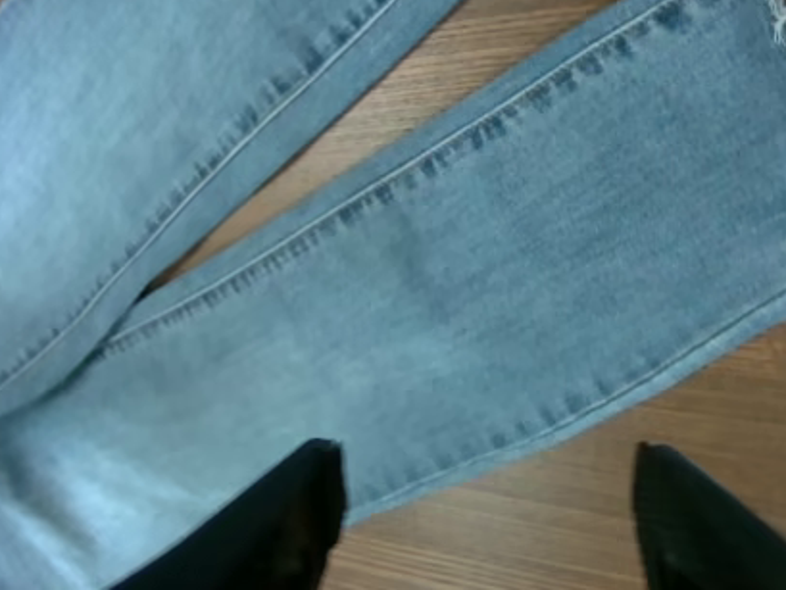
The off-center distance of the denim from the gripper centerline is 6 cm right.
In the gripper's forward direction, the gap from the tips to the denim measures 17 cm.
